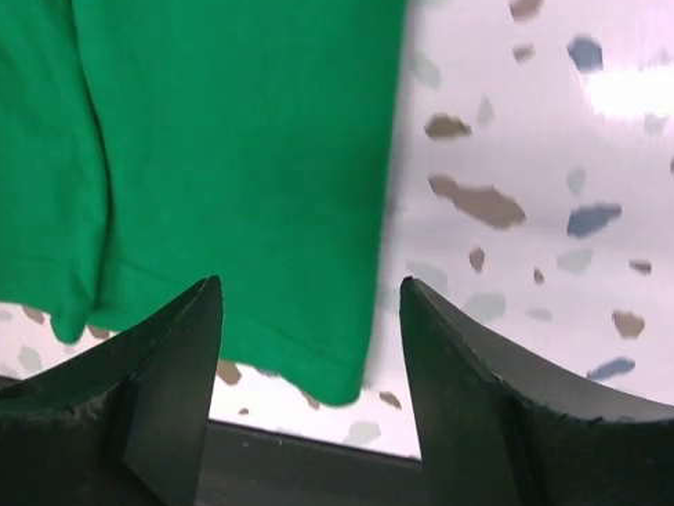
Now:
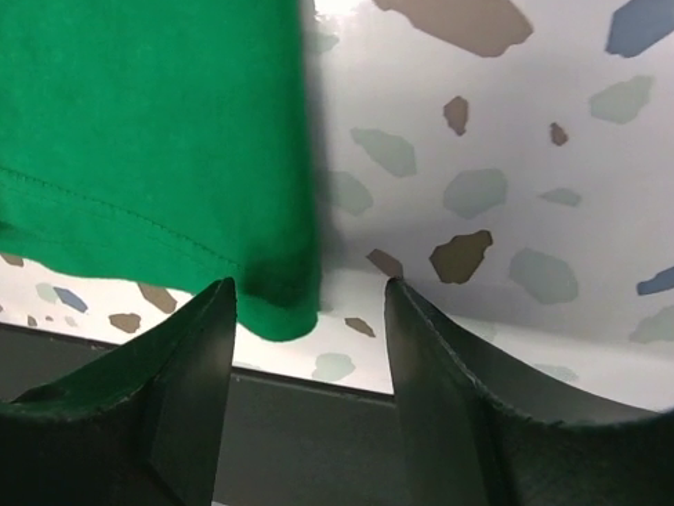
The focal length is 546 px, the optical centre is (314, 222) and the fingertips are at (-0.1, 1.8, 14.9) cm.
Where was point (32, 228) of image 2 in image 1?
[141, 311]
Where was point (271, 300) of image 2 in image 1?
[326, 369]
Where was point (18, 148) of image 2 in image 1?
[150, 251]
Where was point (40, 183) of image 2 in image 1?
[159, 277]
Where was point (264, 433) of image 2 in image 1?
[291, 492]
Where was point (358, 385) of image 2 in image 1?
[382, 448]
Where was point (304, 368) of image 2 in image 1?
[338, 434]
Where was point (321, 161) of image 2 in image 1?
[384, 279]
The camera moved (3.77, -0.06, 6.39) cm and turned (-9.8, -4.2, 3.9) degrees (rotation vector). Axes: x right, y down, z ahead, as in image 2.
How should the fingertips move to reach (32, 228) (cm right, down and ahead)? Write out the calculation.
Match in image 1: (141, 311)
Lens distortion: small
With the camera's turn undone = (141, 311) rotated by (9.8, 4.2, -3.9) degrees = (189, 226)
Shift in x = 189 − 32 = 157 px
Pixels from centre = 189 − 314 = -125 px
Depth = (focal length × move right − pixels from centre × move ahead) / shift = (546 × 3.77 − (-125) × 6.39) / 157 = (2058.42 − (-798.75)) / 157 = 2857.17 / 157 = 18.2 cm
Right of the camera = (x − centre x) × depth / focal length = (32 − 314) × 18.2 / 546 = -9.4 cm
Down from the camera = (y − centre y) × depth / focal length = (228 − 222) × 18.2 / 546 = 0.2 cm
Offset = (right, down, depth) − fingertips = (-9.4, 0.2, 18.2) − (-0.1, 1.8, 14.9) = (-9.3, -1.6, 3.3) cm
Between the fingers? no
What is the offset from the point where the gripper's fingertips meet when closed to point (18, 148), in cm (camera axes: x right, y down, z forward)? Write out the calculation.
Match in image 1: (150, 251)
Lens distortion: small
With the camera's turn undone = (150, 251) rotated by (9.8, 4.2, -3.9) degrees = (191, 167)
Shift in x = 191 − 18 = 173 px
Pixels from centre = 191 − 314 = -123 px
Depth = (focal length × move right − pixels from centre × move ahead) / shift = (546 × 3.77 − (-123) × 6.39) / 173 = (2058.42 − (-785.97)) / 173 = 2844.39 / 173 = 16.4 cm
Right of the camera ≈ -9.0 cm
Down from the camera ≈ -2.3 cm
Offset = (right, down, depth) − fingertips = (-9.0, -2.3, 16.4) − (-0.1, 1.8, 14.9) = (-8.9, -4.1, 1.5) cm
Between the fingers? no
